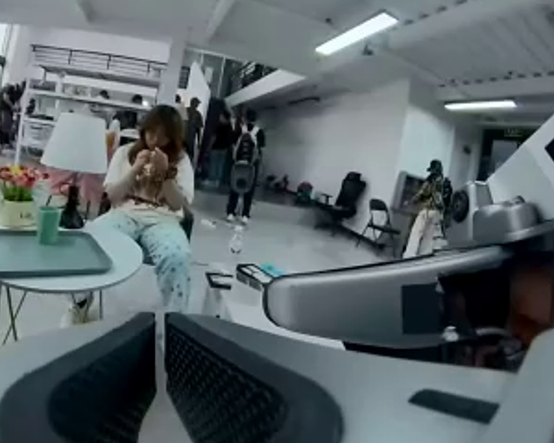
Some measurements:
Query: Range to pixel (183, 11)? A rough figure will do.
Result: 3.03 metres.
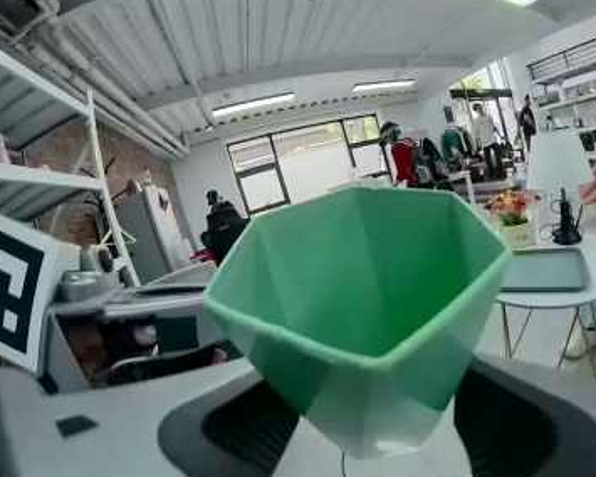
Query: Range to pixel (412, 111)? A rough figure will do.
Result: 4.97 metres.
